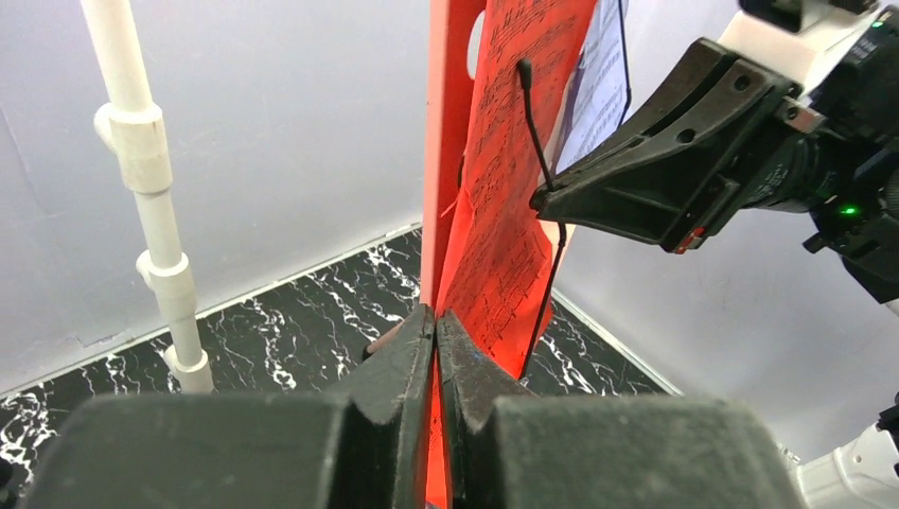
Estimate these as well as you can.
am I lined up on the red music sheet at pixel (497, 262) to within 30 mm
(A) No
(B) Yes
A
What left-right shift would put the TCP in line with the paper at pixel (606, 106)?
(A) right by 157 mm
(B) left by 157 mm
A
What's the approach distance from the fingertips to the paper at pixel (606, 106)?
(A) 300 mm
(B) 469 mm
A
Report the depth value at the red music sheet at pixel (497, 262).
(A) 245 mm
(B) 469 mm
A
